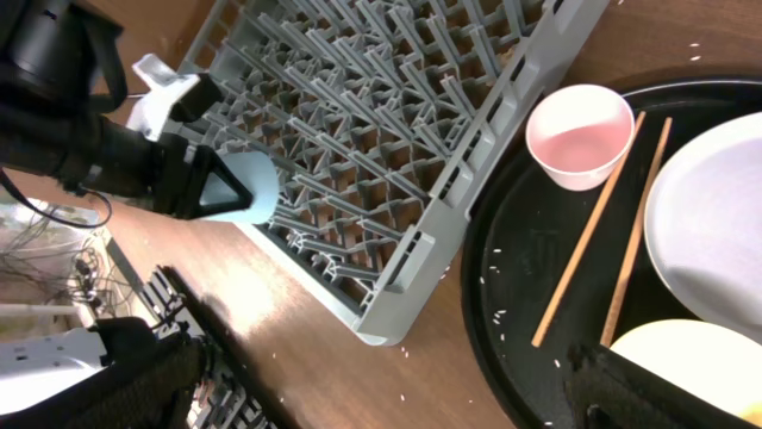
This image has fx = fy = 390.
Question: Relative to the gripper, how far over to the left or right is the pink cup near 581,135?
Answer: Right by 0.172 m.

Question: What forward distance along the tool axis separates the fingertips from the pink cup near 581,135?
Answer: 0.254 m.

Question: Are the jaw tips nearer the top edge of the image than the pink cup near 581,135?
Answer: No.

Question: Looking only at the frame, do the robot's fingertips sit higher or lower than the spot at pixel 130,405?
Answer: Higher.

